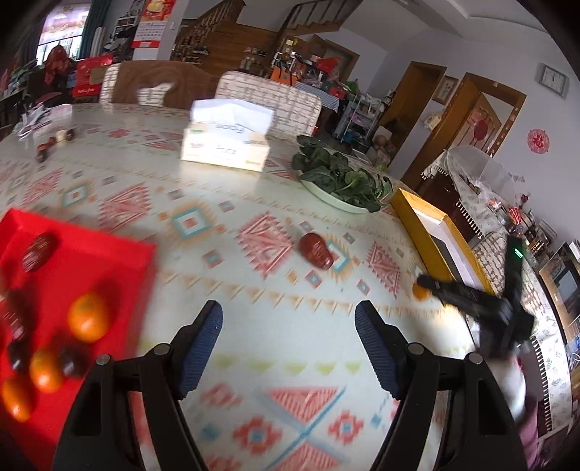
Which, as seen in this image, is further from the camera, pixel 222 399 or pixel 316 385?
pixel 316 385

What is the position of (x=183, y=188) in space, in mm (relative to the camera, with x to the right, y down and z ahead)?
(-143, -75, 273)

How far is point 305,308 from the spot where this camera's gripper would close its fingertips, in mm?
96

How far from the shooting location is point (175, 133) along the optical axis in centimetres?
37.5

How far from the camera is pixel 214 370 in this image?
0.147 m

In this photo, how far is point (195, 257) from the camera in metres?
0.212

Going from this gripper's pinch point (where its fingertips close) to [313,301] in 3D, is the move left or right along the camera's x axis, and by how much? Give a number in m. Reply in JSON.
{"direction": "right", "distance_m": 0.025}

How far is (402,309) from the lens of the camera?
0.880ft

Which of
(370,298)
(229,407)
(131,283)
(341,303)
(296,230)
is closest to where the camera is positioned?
(229,407)

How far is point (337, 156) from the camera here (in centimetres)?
41.1

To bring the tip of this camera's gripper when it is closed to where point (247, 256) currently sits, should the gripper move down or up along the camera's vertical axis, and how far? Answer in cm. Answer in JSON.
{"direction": "up", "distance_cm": 2.1}

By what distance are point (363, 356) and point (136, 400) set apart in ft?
0.696

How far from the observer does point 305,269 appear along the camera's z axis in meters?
0.257

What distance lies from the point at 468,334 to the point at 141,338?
48.1 centimetres

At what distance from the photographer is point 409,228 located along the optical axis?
429mm

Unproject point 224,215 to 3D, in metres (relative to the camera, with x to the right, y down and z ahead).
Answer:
(-0.081, -0.036, 0.268)

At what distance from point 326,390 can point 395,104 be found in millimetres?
4126

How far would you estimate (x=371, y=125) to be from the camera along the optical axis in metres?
3.350

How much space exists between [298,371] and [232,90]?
853mm

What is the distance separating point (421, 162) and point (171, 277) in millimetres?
2970

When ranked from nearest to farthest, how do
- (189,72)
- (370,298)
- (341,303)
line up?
(341,303) → (370,298) → (189,72)

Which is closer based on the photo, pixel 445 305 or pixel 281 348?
pixel 281 348

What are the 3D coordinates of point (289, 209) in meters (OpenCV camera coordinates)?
(0.001, -0.051, 0.326)

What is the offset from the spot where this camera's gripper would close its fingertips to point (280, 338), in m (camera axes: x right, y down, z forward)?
(-0.008, 0.050, 0.057)

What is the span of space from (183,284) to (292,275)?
116 millimetres

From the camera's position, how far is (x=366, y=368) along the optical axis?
0.192 meters

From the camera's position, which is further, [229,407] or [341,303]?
[341,303]
